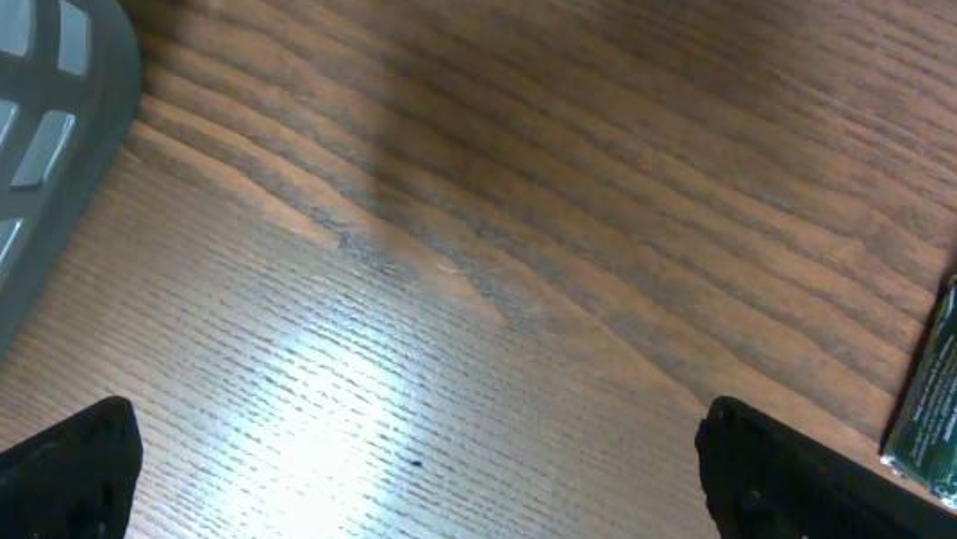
The green pack @ (x=931, y=456) sits 6.9 inches from the gripper's fingertips.
